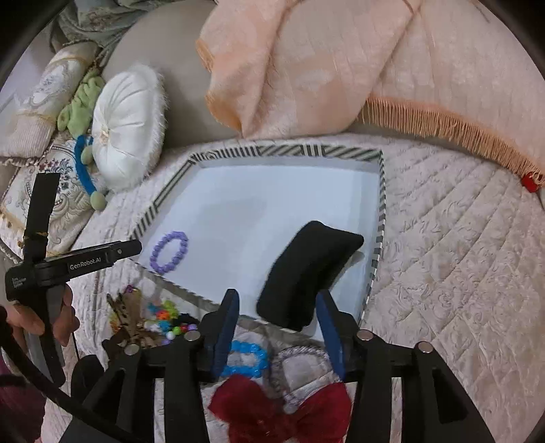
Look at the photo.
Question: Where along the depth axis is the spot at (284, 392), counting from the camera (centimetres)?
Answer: around 14.4 centimetres

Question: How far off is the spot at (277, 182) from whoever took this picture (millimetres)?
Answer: around 291 millimetres

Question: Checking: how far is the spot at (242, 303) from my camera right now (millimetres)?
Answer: around 203 millimetres

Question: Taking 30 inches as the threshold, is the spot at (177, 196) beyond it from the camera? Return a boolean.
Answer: false

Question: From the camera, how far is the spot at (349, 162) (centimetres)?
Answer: around 25.6 centimetres

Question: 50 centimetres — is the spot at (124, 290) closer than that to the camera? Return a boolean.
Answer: true

